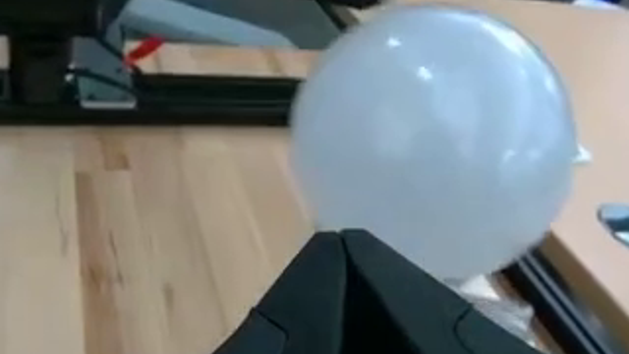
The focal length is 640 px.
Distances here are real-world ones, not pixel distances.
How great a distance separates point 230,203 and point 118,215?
0.091m

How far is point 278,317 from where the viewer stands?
0.243ft

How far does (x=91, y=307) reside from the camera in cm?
41.5

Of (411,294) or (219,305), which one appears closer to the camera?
(411,294)

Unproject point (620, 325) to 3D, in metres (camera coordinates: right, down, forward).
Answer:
(0.243, 0.118, 0.520)

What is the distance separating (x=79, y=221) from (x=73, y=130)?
126 millimetres

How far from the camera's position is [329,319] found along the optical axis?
2.92 inches

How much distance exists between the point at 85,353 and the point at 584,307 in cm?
39.3

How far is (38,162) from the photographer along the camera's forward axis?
0.522 m

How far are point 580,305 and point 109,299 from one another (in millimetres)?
375

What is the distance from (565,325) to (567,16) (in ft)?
2.900

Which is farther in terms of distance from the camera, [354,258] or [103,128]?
[103,128]

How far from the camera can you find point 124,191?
1.691ft

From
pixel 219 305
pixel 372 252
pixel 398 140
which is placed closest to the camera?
pixel 372 252

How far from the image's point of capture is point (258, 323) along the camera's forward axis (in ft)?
0.238

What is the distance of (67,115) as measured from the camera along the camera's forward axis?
566mm

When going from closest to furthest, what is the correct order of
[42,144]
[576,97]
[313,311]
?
[313,311] < [42,144] < [576,97]

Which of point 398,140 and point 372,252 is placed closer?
point 372,252

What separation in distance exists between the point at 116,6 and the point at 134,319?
1.129 feet

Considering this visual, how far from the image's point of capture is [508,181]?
136 millimetres

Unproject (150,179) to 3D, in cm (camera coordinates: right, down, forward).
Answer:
(-13.8, 0.2, 53.5)

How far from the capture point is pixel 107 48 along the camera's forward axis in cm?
60.4

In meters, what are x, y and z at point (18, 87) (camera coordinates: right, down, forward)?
(-0.261, -0.079, 0.553)
